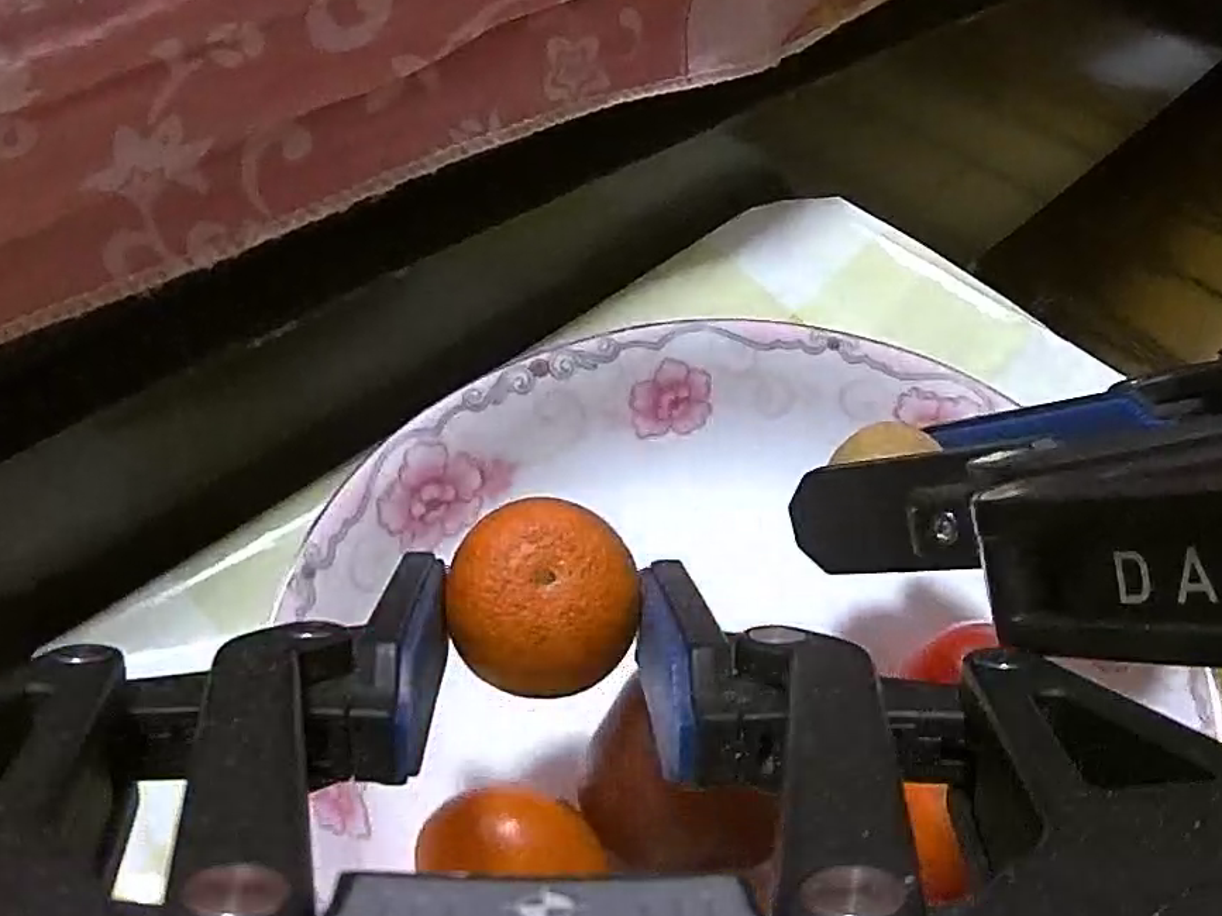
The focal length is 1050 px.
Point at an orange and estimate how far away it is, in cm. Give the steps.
Location: (544, 595)
Opposite edges: (541, 498), (541, 696)
Size in pixels = 696 − 498 = 198 px
True size ≈ 2.9 cm
Depth = focal length × true size ÷ size in pixels = 1050 × 2.9 ÷ 198 = 15.4 cm
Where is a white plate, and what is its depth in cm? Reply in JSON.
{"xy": [685, 430], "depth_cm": 23.4}
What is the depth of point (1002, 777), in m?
0.075
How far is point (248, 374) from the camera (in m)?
0.217
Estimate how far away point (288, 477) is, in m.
0.238
